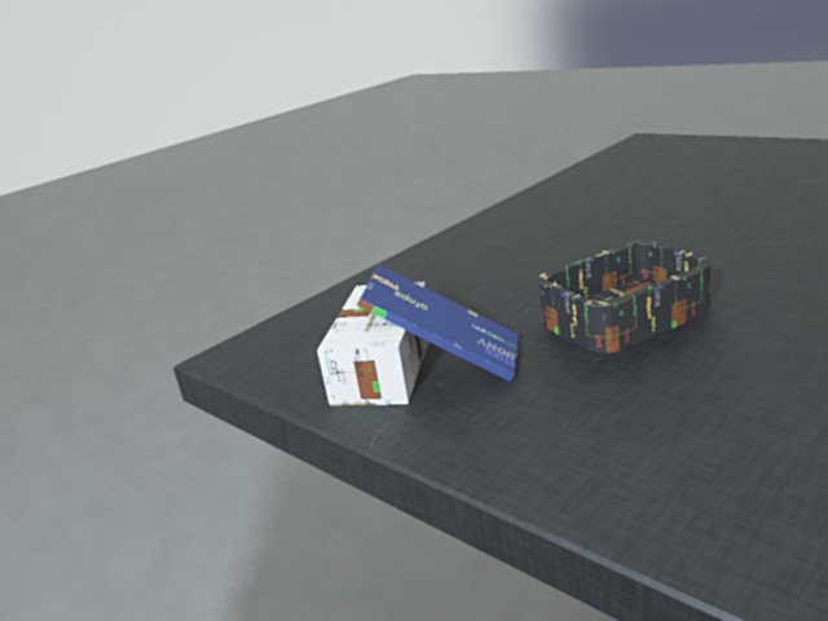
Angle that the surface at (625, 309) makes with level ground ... 90°
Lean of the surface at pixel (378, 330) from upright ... 90°
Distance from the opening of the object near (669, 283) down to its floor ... 2.5 cm
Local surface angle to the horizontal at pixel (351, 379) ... 90°
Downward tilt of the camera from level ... 24°
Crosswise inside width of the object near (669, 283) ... 5.7 cm
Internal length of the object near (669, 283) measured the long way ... 8.3 cm
